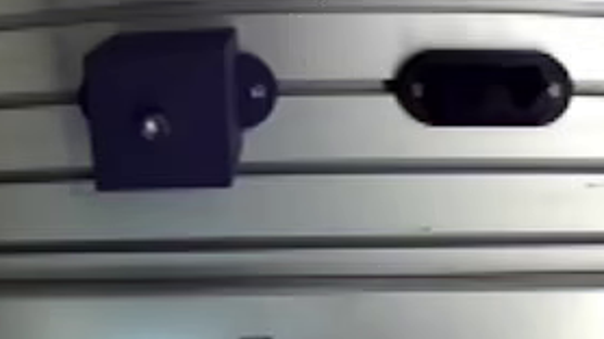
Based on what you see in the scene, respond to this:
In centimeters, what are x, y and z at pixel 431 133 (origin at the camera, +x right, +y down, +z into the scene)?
(7.8, -2.2, 50.3)

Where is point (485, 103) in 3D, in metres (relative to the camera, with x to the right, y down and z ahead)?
(0.104, -0.038, 0.465)

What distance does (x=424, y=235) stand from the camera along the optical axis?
527mm

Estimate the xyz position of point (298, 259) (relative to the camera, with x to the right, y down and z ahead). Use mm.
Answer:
(-2, 58, 533)

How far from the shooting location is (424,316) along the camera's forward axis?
531 mm

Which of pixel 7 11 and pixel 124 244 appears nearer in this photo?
pixel 7 11

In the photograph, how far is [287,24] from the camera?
0.485m

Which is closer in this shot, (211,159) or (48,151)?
(211,159)

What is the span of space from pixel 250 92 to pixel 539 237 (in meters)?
0.208

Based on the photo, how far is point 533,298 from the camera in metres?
0.524

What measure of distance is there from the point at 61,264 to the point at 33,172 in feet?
0.210

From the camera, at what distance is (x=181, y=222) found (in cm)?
52.5

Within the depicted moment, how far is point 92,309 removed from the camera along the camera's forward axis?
532mm

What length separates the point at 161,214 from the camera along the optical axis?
0.525 meters

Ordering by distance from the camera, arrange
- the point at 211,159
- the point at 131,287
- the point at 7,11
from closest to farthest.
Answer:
the point at 211,159 → the point at 7,11 → the point at 131,287

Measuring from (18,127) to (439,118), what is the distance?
261 mm

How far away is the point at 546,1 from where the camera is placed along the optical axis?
1.574 ft

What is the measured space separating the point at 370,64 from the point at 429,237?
120 millimetres

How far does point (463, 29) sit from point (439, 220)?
0.122 metres

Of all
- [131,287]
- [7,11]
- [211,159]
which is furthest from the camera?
[131,287]

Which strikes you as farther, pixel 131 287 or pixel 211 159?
pixel 131 287

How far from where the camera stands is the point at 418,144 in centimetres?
50.5

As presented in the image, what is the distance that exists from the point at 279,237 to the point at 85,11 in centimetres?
18.7
